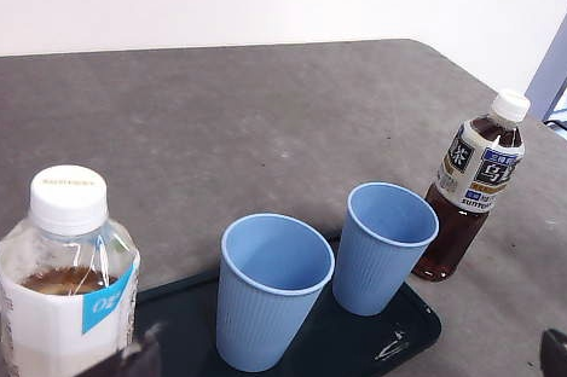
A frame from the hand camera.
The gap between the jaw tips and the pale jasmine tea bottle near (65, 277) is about 178 millimeters.
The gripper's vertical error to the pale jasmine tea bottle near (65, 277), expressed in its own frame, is 41 millimeters down.
